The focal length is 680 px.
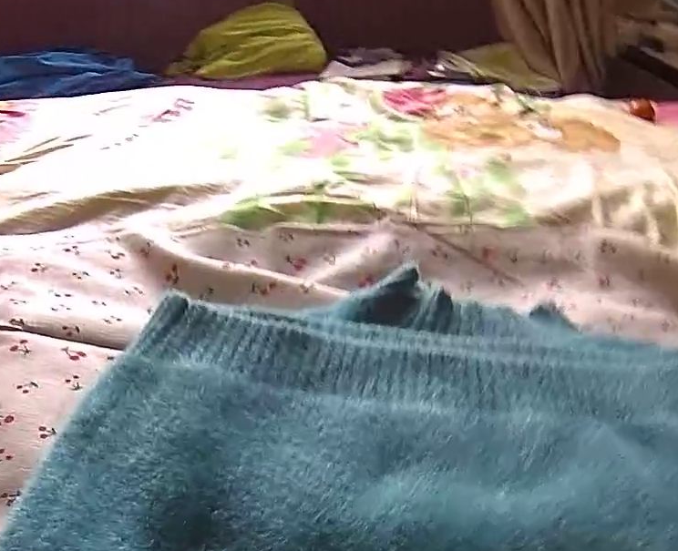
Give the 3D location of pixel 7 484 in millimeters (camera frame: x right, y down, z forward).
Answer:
(-171, 105, 310)

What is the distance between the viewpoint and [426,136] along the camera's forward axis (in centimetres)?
84.4

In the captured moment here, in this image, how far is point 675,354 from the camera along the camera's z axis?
382mm

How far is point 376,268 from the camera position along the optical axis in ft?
1.738

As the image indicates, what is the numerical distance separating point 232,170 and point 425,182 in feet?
0.711

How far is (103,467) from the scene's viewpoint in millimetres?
275

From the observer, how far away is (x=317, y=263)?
21.44 inches

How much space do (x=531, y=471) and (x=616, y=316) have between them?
0.761 feet

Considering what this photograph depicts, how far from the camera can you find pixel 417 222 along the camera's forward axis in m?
0.577

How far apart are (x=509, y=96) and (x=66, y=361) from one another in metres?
0.855

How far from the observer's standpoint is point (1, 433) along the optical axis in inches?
13.32

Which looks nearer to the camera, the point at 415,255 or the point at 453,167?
the point at 415,255

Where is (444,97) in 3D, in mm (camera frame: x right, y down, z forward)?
(170, -282, 1040)

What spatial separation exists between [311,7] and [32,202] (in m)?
1.524

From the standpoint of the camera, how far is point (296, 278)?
49.9cm

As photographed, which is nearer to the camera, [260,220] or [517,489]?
[517,489]

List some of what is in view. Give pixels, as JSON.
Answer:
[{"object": "sweater", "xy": [454, 476]}]

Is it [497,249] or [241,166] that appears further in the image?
[241,166]
